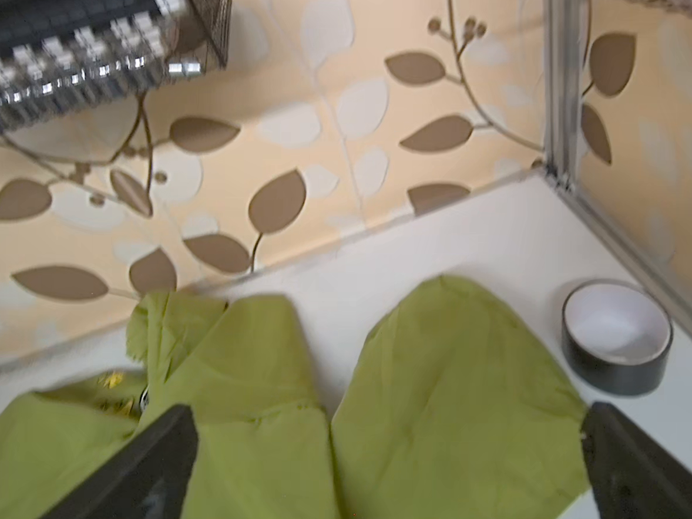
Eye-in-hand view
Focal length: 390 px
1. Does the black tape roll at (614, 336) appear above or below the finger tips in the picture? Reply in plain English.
In the picture, the black tape roll at (614, 336) is above the finger tips.
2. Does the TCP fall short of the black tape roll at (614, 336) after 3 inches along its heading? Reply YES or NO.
YES
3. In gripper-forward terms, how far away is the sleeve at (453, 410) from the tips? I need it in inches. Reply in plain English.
Approx. 6.6 inches.
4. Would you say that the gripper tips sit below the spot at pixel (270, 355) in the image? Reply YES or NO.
YES.
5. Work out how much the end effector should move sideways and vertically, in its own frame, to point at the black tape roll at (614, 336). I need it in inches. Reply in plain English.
Aligning the claw with the black tape roll at (614, 336) in the tool frame takes 8.2 inches right and 7.0 inches down.
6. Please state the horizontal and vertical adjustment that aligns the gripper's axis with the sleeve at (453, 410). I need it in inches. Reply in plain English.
The alignment correction needed for the sleeve at (453, 410) in the gripper's frame is 2.3 inches right and 8.6 inches down.
